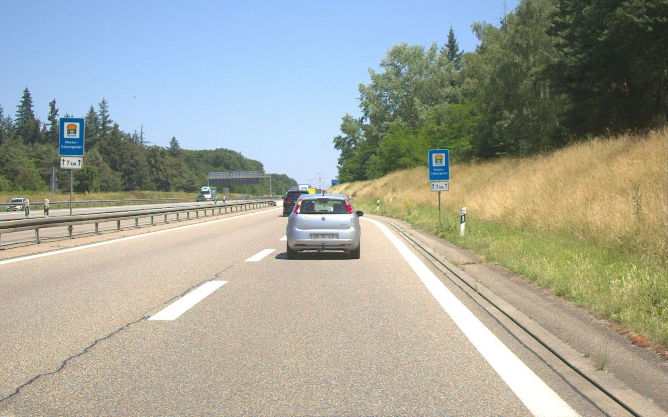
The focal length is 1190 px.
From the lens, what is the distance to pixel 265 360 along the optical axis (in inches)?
423

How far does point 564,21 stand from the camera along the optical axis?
7238cm

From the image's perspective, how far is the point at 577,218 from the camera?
2823 centimetres

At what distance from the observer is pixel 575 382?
9.59m

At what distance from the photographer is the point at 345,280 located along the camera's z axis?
20168 mm

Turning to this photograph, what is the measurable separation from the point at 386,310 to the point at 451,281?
4.97m

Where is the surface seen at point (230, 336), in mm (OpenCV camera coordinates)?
(-1063, 1376, 12456)

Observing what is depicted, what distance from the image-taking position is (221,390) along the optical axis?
9160 mm

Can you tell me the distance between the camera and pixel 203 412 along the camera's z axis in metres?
8.28

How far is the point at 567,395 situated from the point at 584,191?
1003 inches

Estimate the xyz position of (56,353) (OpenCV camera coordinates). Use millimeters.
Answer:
(-2597, 1402, 11264)

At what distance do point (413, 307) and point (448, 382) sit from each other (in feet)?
19.9

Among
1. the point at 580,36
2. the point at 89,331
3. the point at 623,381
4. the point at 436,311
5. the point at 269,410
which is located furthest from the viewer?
the point at 580,36

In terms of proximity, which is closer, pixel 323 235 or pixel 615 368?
pixel 615 368

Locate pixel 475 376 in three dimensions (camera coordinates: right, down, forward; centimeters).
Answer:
(120, 143, 994)

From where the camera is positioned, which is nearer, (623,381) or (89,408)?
(89,408)

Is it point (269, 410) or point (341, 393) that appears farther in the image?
point (341, 393)

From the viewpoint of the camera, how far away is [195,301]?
53.5 ft

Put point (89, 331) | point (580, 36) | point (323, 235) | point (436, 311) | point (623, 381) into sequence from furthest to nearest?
point (580, 36)
point (323, 235)
point (436, 311)
point (89, 331)
point (623, 381)

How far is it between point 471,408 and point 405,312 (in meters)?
6.54

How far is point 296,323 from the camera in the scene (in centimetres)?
1373

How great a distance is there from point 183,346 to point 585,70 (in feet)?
186

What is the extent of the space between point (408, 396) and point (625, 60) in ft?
180
